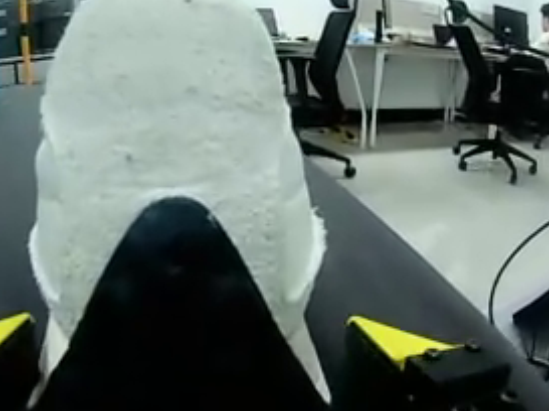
Question: Is the point at (x=395, y=107) more than 510cm from where the picture was taken? Reply YES or NO.
Answer: NO

Question: What's the depth to the point at (x=407, y=127) (centimeters)?
Answer: 357

Question: Is the distance from the camera to the point at (x=192, y=230) greater than the distance to the point at (x=521, y=61)? Reply YES or NO.
Answer: NO

